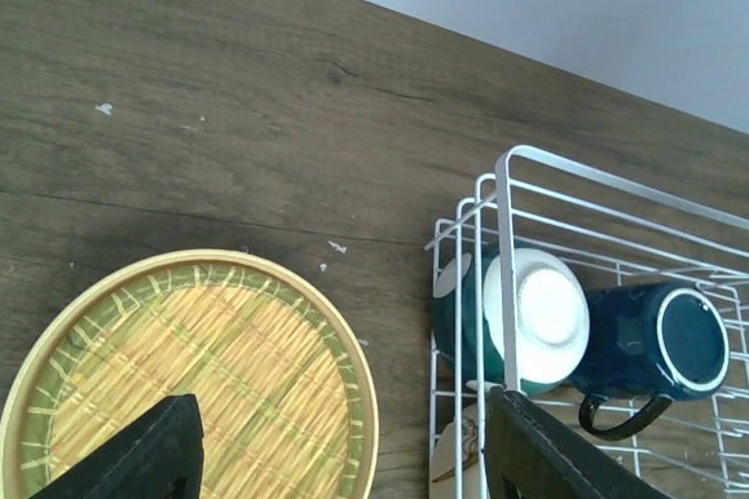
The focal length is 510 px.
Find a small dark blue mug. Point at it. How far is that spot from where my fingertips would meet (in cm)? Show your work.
Where the fingertips would meet: pixel (343, 422), depth ≈ 9.5 cm
Small dark blue mug: pixel (659, 340), depth ≈ 33.2 cm
Forward = object depth - fingertip depth = 33.2 - 9.5 = 23.7 cm
Right of the fingertips ≈ 21.1 cm
Down from the fingertips ≈ 3.3 cm
Distance = sqrt(forward^2 + right^2 + down^2) = sqrt(23.7^2 + 21.1^2 + 3.3^2) = 31.9 cm
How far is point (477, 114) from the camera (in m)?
0.48
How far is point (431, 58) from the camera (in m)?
0.47
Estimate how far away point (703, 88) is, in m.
0.58
